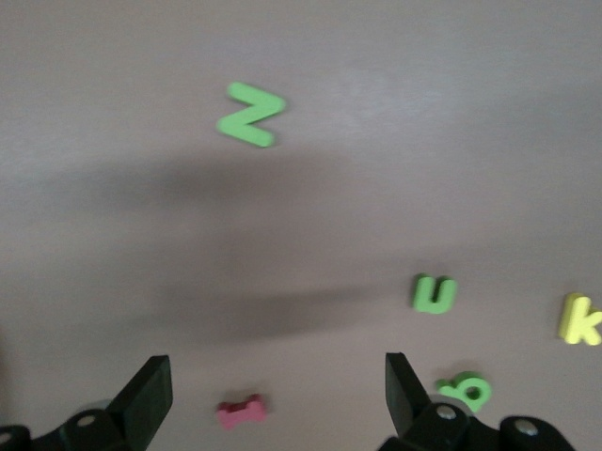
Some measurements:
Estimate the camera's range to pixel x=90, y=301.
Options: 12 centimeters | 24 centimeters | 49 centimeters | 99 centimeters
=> 24 centimeters
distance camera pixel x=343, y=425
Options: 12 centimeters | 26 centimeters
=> 26 centimeters
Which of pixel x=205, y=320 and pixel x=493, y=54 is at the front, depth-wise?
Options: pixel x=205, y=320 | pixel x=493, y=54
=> pixel x=493, y=54
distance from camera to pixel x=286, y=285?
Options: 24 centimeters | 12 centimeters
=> 24 centimeters
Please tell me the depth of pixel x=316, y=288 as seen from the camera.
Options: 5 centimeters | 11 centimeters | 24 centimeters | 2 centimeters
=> 24 centimeters
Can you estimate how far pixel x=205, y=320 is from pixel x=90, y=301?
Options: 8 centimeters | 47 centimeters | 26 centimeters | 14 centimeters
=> 8 centimeters
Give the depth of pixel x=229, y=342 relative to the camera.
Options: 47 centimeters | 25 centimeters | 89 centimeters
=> 25 centimeters
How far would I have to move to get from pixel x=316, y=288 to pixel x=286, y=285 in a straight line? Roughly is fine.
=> 2 centimeters
